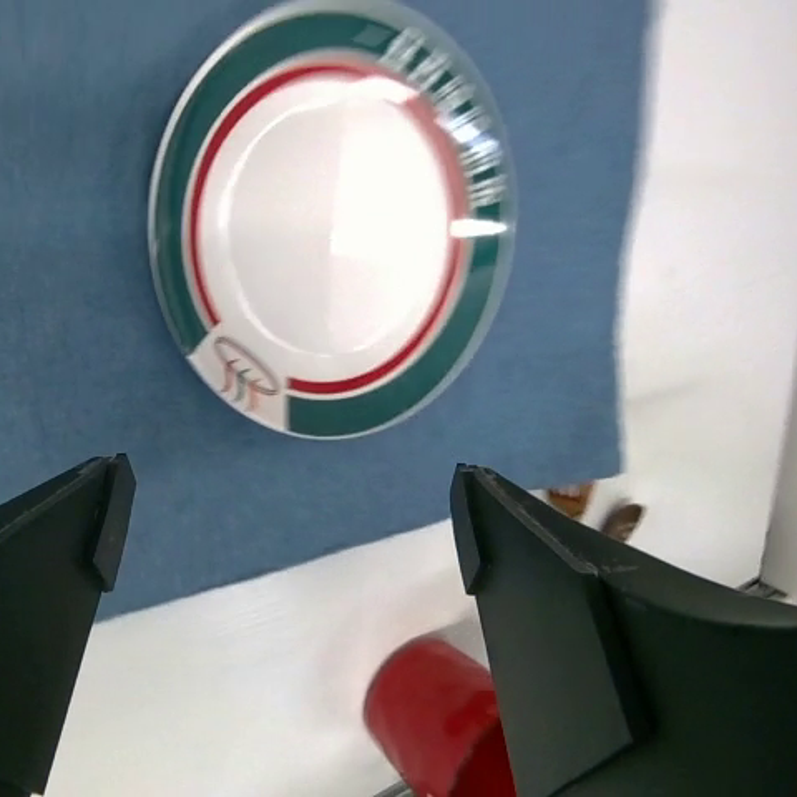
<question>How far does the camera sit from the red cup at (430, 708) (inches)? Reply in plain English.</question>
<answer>From the viewpoint of this photo, the red cup at (430, 708) is 15.1 in away.</answer>
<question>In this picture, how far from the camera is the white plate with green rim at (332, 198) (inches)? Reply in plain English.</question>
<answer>The range from the camera to the white plate with green rim at (332, 198) is 12.4 in.</answer>
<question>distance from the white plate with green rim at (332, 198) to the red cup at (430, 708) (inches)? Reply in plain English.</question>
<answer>Between the white plate with green rim at (332, 198) and the red cup at (430, 708), the distance is 11.6 in.</answer>
